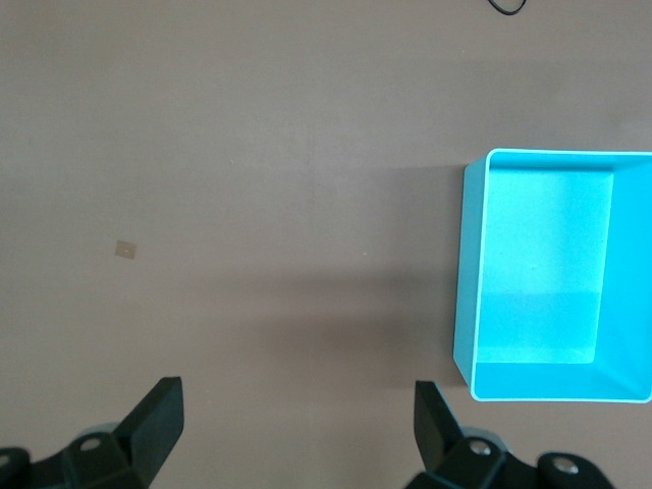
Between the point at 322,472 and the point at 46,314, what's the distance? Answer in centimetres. Approximately 48.9cm
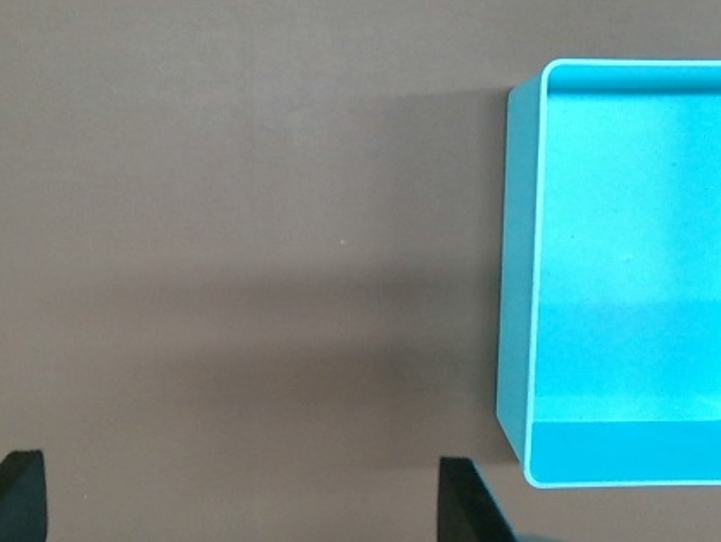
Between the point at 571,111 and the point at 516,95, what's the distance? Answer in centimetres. Approximately 6.6cm
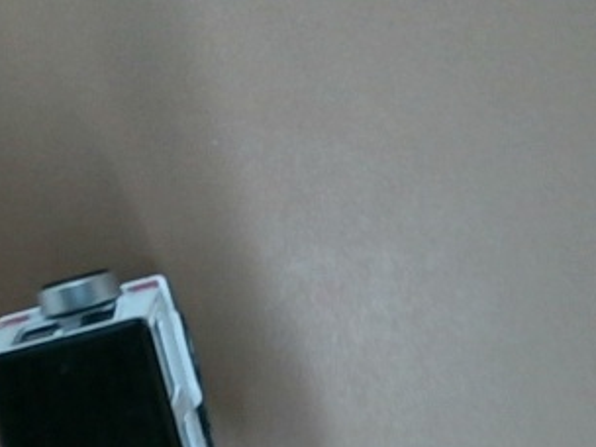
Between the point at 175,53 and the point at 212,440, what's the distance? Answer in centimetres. Approximately 11.3cm
